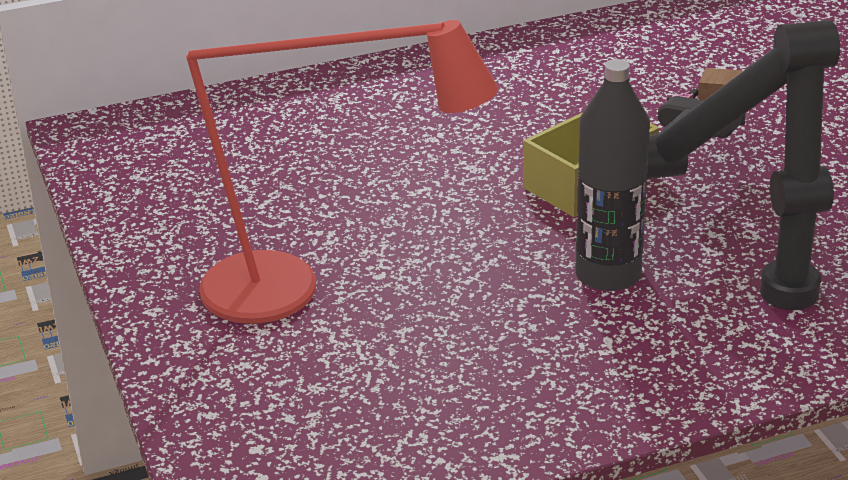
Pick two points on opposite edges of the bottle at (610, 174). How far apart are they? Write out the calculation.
Real size ≈ 8.6 cm
Edges: (578, 173), (646, 176)
Size in pixels = √((646 - 578)² + (176 - 173)²) = 68 px
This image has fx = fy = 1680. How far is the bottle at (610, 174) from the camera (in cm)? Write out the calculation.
Distance from the camera = focal length · real size / size in pixels = 1680 · 8.6 / 68 = 212.5 cm
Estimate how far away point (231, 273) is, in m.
2.228
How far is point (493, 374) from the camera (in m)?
2.065
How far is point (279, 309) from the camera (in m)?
2.160
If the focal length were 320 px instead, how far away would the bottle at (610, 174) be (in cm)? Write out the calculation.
Distance from the camera = focal length · real size / size in pixels = 320 · 8.6 / 68 = 40.5 cm
